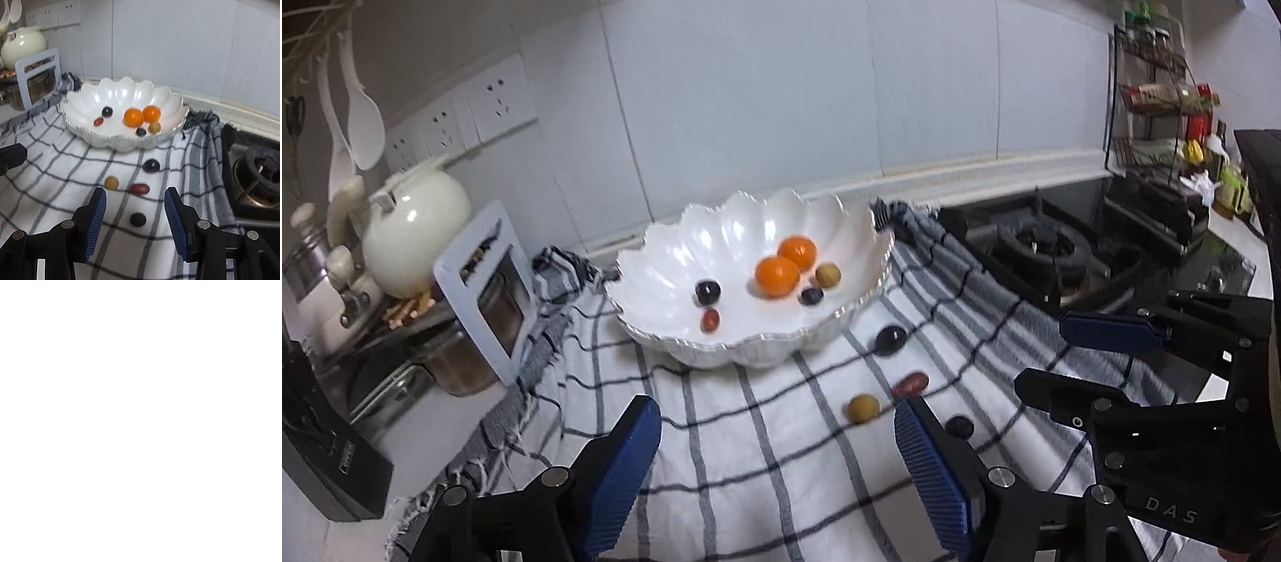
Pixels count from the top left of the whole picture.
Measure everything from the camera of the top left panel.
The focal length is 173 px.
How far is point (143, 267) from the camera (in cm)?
17.7
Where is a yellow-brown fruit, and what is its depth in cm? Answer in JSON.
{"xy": [112, 183], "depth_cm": 26.4}
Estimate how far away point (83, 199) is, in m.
0.252
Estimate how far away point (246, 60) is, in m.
0.360
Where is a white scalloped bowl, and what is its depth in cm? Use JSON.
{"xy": [169, 98], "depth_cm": 43.6}
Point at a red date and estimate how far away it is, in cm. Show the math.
Location: (139, 188)
Edge pixels: (128, 189), (149, 189)
Apparent span = 149 - 128 = 21 px
True span ≈ 3.4 cm
Depth = focal length · true span / apparent span = 173 · 3.4 / 21 = 28.0 cm
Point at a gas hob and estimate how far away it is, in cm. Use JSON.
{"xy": [264, 174], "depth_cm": 24.8}
